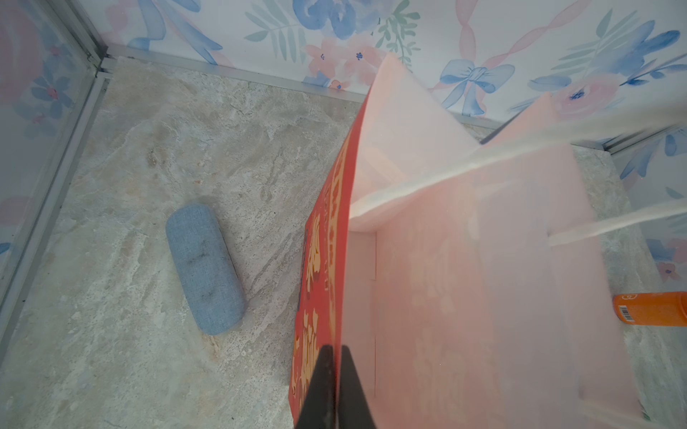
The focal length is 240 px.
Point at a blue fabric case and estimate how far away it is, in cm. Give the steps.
Position in the image: (211, 285)
Edges: (182, 208), (228, 329)
Apparent size = √((228 - 182)² + (329 - 208)²) = 129 px
Actual size ≈ 15.7 cm
Distance from the camera = focal length × actual size / apparent size = 240 × 15.7 / 129 = 29.2 cm
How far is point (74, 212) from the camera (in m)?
0.312
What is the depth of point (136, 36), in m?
0.405
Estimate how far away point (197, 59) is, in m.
0.441
